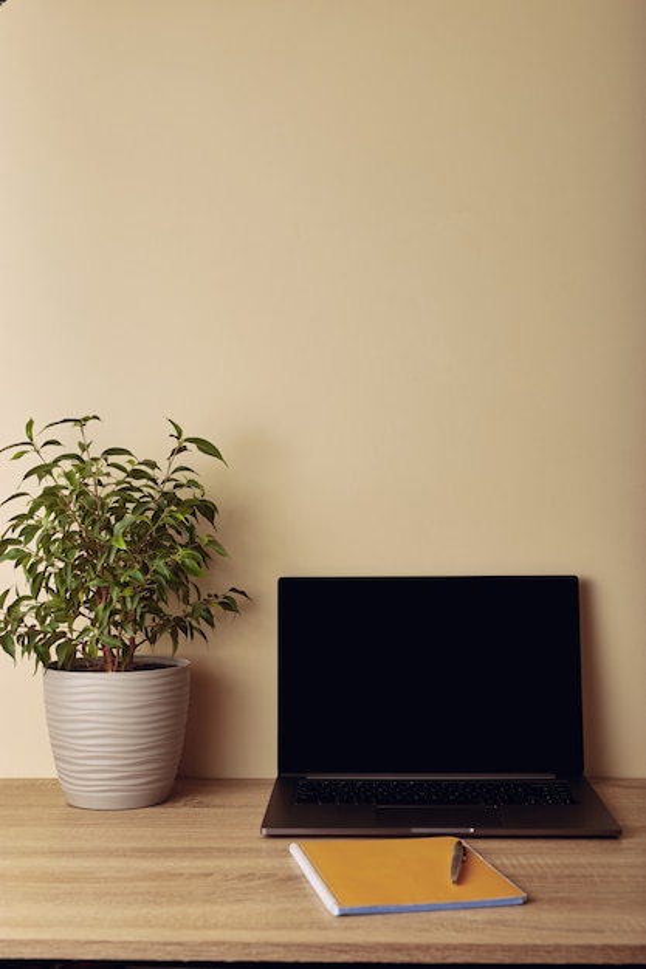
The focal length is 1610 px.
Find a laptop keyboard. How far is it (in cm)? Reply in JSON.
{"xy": [431, 791], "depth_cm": 180.0}
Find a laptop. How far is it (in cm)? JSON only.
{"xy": [431, 709], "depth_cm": 187.9}
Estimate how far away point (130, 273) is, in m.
1.974
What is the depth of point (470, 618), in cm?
189.5
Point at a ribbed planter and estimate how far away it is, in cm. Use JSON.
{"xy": [118, 732], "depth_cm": 177.3}
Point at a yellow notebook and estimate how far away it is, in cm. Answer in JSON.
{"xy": [402, 876], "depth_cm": 155.9}
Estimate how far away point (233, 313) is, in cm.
196.1
